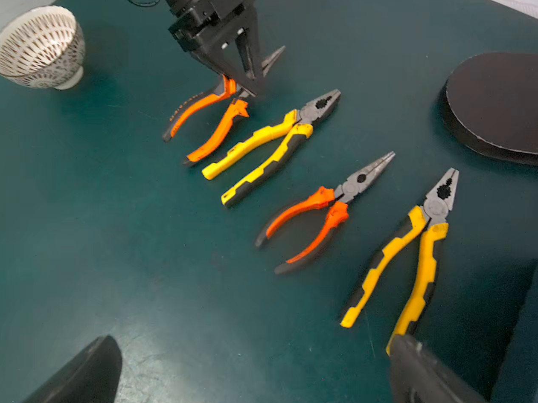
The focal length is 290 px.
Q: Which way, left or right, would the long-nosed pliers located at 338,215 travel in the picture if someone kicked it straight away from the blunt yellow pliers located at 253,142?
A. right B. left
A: A.
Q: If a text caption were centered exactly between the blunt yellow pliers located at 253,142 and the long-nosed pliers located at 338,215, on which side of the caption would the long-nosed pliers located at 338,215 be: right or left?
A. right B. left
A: A.
